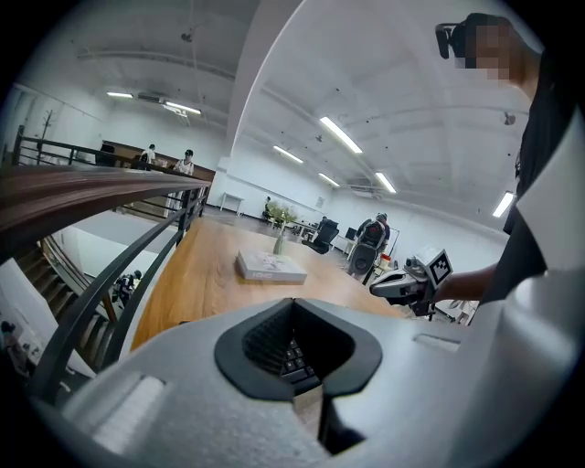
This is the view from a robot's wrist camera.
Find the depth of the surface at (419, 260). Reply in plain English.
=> About 0.27 m from the camera.
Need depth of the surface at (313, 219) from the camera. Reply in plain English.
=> 6.26 m.
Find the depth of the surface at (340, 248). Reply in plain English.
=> It's 5.92 m away.
